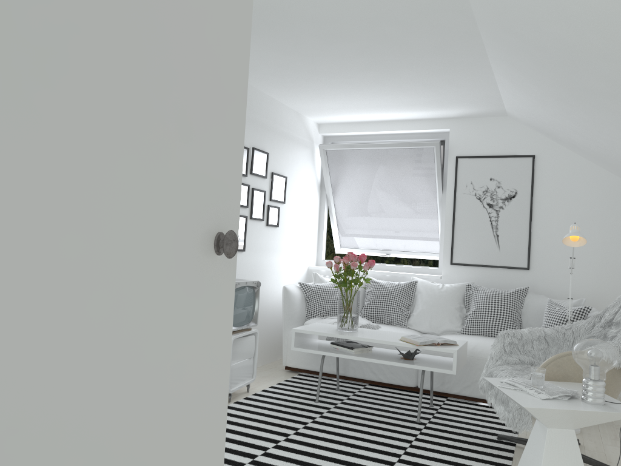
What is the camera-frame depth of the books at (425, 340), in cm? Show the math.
Edge pixels: (400, 340), (455, 341)
Actual size parallel to the image plane: about 38.3 cm
Size in the image = sqrt((455 - 400)^2 + (341 - 340)^2) = 55 px
Focal length: about 540 px
Depth = focal length * actual size / size in the image = 540 * 38.3 / 55 = 376.0 cm
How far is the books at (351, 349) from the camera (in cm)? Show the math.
Edge pixels: (330, 345), (372, 350)
Actual size parallel to the image plane: about 31.2 cm
Size in the image = sqrt((372 - 330)^2 + (350 - 345)^2) = 42 px
Depth = focal length * actual size / size in the image = 540 * 31.2 / 42 = 401.1 cm
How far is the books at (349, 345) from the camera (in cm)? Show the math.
Edge pixels: (335, 341), (370, 349)
Actual size parallel to the image plane: about 27.1 cm
Size in the image = sqrt((370 - 335)^2 + (349 - 341)^2) = 36 px
Depth = focal length * actual size / size in the image = 540 * 27.1 / 36 = 406.5 cm
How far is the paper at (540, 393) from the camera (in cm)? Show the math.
Edge pixels: (499, 385), (579, 395)
Actual size parallel to the image plane: about 38.0 cm
Size in the image = sqrt((579 - 499)^2 + (395 - 385)^2) = 81 px
Depth = focal length * actual size / size in the image = 540 * 38.0 / 81 = 253.3 cm
